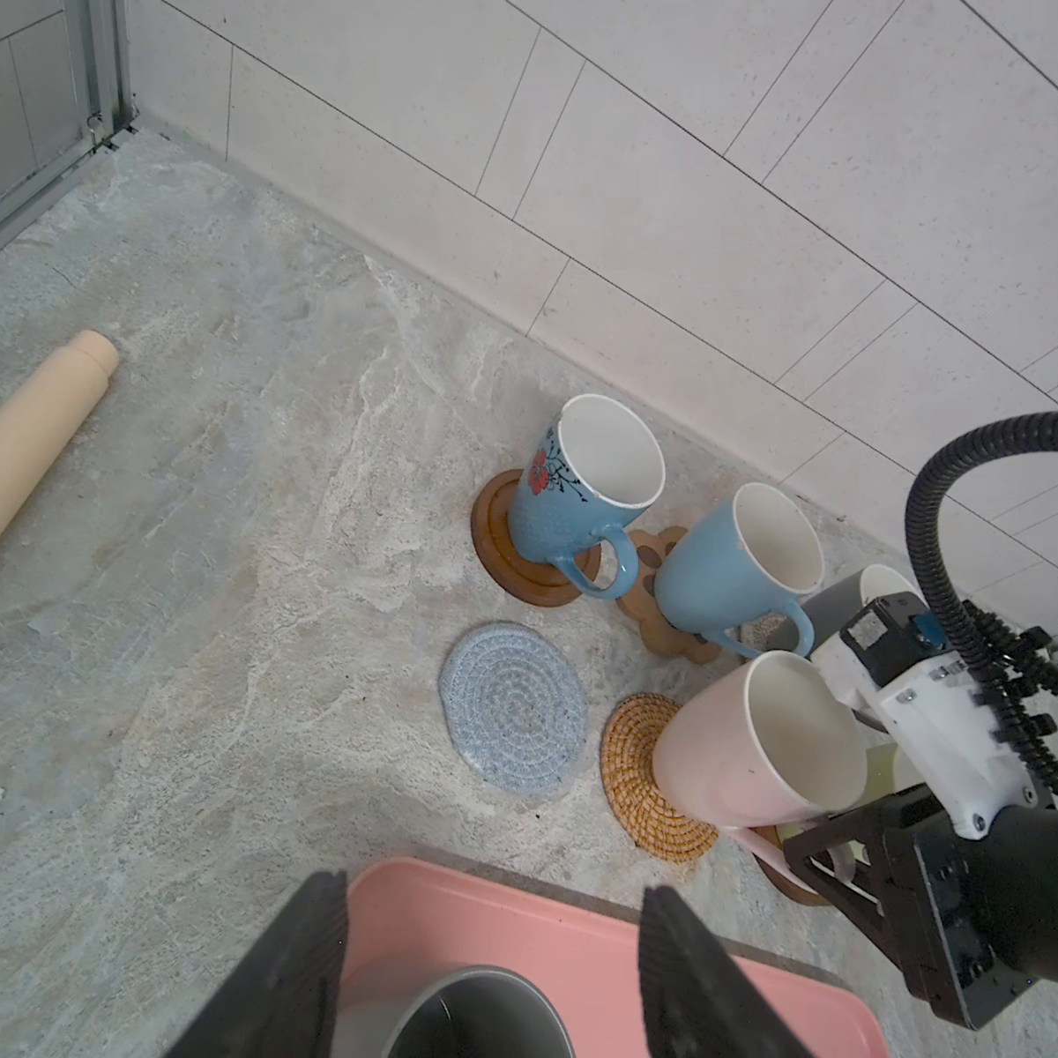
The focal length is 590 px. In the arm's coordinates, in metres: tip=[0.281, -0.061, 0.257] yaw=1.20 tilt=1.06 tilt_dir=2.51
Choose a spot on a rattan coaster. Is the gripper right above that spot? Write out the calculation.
Rattan coaster: pixel (637, 778)
Spot straight below the gripper: (268, 937)
Offset right in the picture ≈ 0.227 m
Offset up in the picture ≈ 0.086 m
Picture right, in the arm's axes = (cos(yaw), sin(yaw)) = (cos(1.20), sin(1.20)) = (0.362, 0.932)
Picture up, in the arm's axes = (-sin(yaw), cos(yaw)) = (-0.932, 0.362)
Move = offset right × picture right + offset up × picture up = 0.227 × (0.362, 0.932) + 0.086 × (-0.932, 0.362) = (0.002, 0.243) m
Target = tip + move = (0.281, -0.061) + (0.002, 0.243) = (0.283, 0.182) m
Length of the move = √(0.002² + 0.243²) = 0.243 m
Lined up (within 0.02 m)? 0.243 ≥ 0.02, so no
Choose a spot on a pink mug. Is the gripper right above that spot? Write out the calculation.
Pink mug: pixel (756, 761)
Spot straight below the gripper: (268, 937)
Offset right in the picture ≈ 0.210 m
Offset up in the picture ≈ 0.070 m
Picture right, in the arm's axes = (cos(yaw), sin(yaw)) = (cos(1.20), sin(1.20)) = (0.362, 0.932)
Picture up, in the arm's axes = (-sin(yaw), cos(yaw)) = (-0.932, 0.362)
Move = offset right × picture right + offset up × picture up = 0.210 × (0.362, 0.932) + 0.070 × (-0.932, 0.362) = (0.011, 0.221) m
Target = tip + move = (0.281, -0.061) + (0.011, 0.221) = (0.292, 0.160) m
Length of the move = √(0.011² + 0.221²) = 0.221 m
Lined up (within 0.02 m)? 0.221 ≥ 0.02, so no
